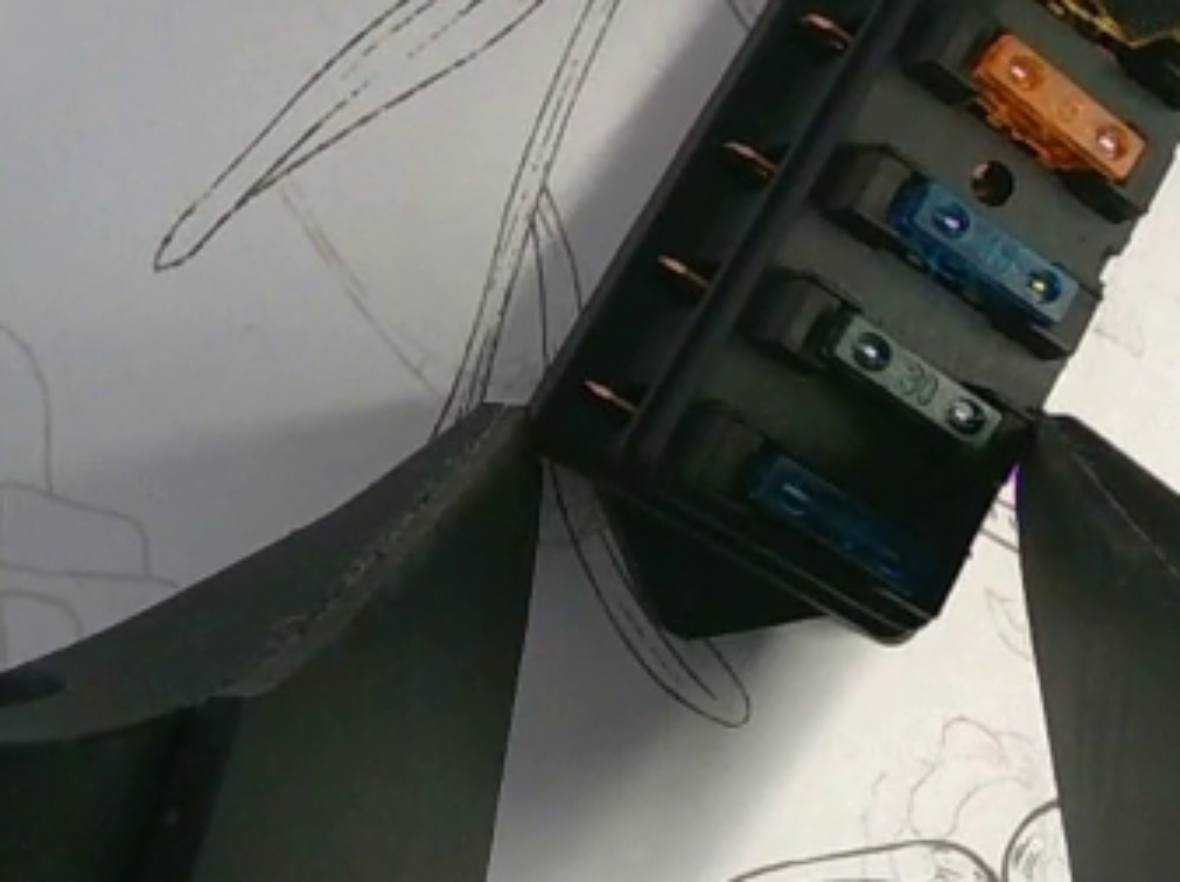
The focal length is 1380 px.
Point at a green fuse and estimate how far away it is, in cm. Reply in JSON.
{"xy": [856, 348], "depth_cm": 13.9}
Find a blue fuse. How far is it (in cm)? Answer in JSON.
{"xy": [968, 250], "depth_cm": 14.1}
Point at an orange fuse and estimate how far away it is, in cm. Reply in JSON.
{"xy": [1027, 96], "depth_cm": 14.3}
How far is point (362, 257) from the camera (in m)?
0.149
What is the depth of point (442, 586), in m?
0.108
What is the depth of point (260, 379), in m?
0.145
